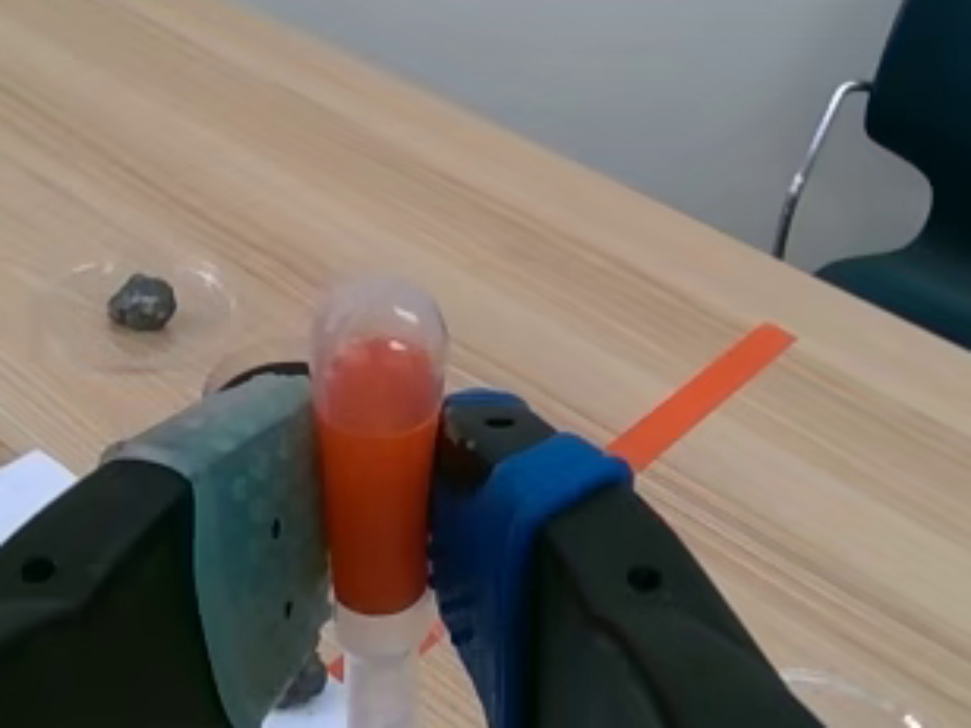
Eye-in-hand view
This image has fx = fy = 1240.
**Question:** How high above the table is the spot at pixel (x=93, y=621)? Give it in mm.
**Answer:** It's 280 mm up.

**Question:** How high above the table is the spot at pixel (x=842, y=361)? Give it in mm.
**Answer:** Its height is 0 mm.

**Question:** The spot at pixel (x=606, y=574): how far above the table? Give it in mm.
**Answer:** Its height is 282 mm.

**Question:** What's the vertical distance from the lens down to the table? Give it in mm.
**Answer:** It's 344 mm up.

